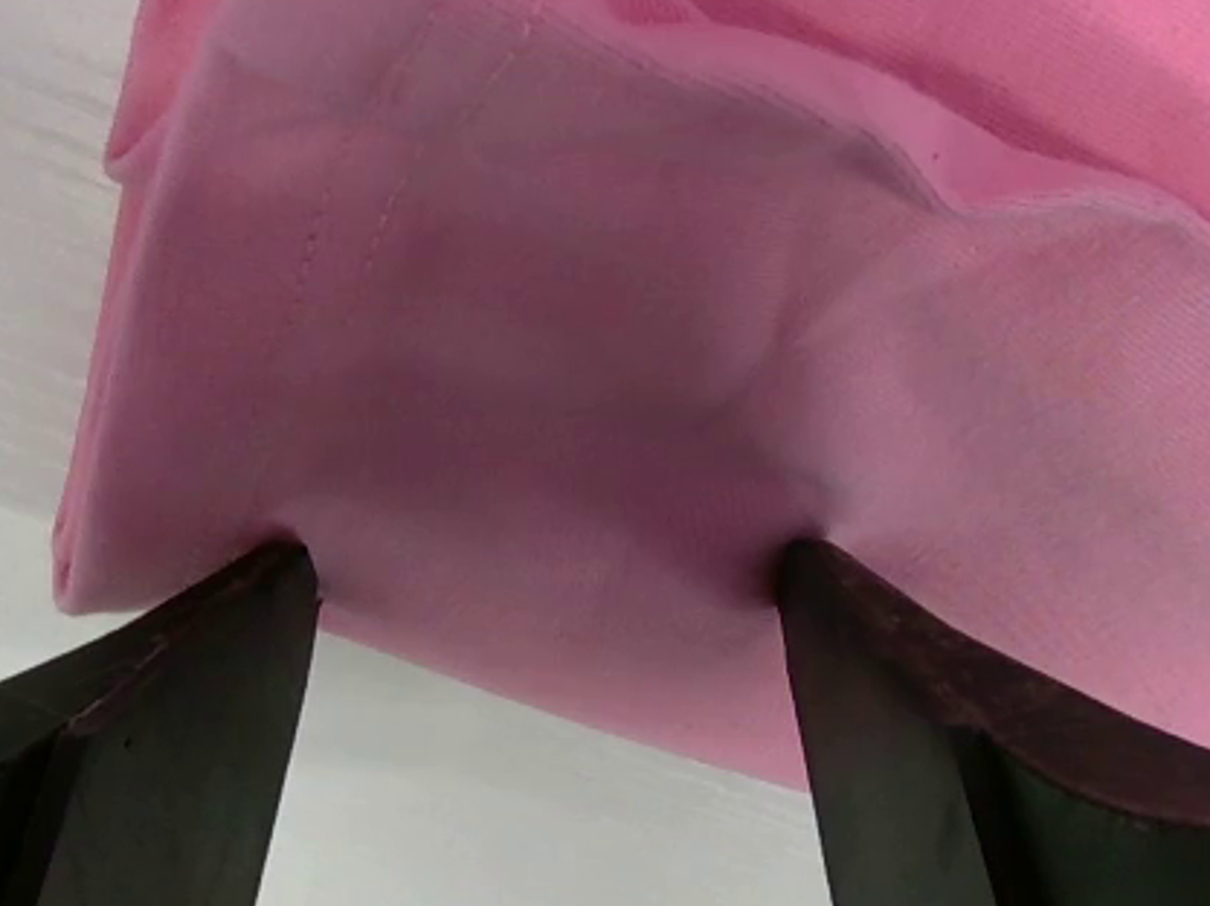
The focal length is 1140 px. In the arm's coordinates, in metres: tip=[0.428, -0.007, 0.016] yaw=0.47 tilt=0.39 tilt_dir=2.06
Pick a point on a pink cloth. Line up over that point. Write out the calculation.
Pink cloth: pixel (680, 146)
Going straight down, the gripper lands at: (538, 560)
Error right in the image ≈ 0.016 m
Error up in the image ≈ 0.057 m
Image right, in the arm's axes = (cos(yaw), sin(yaw)) = (cos(0.47), sin(0.47)) = (0.892, 0.453)
Image up, in the arm's axes = (-sin(yaw), cos(yaw)) = (-0.453, 0.892)
Move = error right * image right + error up * image up = 0.016 * (0.892, 0.453) + 0.057 * (-0.453, 0.892) = (-0.012, 0.058) m
Goal = tip + move = (0.428, -0.007) + (-0.012, 0.058) = (0.416, 0.051) m
Distance to move = sqrt((-0.012)^2 + 0.058^2) = 0.059 m
Lined up before moving (within 0.02 m)? 0.059 >= 0.02, so no
